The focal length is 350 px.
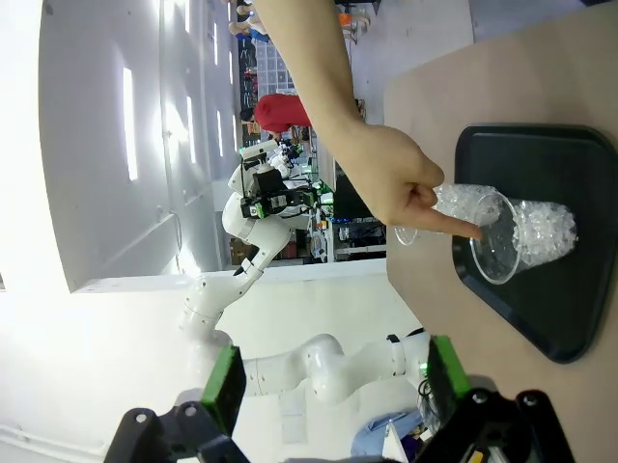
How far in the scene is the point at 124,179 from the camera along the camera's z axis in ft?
9.27

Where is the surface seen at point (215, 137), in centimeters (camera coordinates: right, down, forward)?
(-135.1, -163.3, 518.4)

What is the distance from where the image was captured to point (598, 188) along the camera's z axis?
27.6cm

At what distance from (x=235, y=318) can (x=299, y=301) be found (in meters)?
0.28

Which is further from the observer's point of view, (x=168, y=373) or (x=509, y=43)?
(x=168, y=373)

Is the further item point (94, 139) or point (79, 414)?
point (94, 139)

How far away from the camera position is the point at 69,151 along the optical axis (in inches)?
81.42

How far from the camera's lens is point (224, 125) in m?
5.46

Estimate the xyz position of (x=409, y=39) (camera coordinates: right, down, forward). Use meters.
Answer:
(1.002, -1.911, 2.819)

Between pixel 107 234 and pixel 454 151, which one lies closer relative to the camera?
pixel 454 151

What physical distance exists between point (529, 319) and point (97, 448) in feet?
6.85

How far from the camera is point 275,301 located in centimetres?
142.2

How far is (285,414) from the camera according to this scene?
1.41m

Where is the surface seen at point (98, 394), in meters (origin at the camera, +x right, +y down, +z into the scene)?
(-1.040, 0.772, 1.471)

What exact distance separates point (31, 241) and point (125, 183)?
145.0 cm

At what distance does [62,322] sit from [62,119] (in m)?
1.46

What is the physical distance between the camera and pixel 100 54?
2320mm

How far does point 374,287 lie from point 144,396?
3.931 ft

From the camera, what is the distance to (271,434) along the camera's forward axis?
55.42 inches

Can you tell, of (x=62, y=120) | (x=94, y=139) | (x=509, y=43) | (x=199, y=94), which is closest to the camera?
(x=509, y=43)

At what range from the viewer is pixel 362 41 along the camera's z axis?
14.022ft

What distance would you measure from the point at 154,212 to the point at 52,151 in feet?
5.00

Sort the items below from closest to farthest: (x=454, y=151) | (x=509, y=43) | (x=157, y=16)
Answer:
(x=509, y=43), (x=454, y=151), (x=157, y=16)
